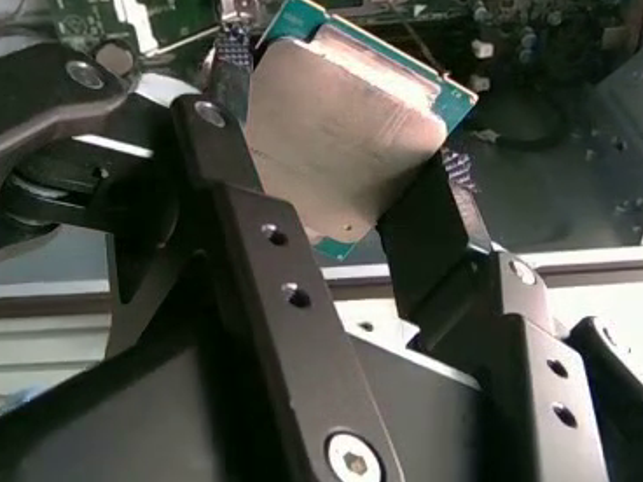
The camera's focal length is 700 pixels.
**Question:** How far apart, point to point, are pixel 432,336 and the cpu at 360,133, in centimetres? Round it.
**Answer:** I get 4 cm.

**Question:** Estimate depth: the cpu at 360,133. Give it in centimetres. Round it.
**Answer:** The cpu at 360,133 sits about 14 cm away.

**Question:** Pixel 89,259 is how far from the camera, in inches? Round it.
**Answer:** Looks like 12 in.

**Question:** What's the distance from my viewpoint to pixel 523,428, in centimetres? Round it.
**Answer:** About 8 cm from the camera.

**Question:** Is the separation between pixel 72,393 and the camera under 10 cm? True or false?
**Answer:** true

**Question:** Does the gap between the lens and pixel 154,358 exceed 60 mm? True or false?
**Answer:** true

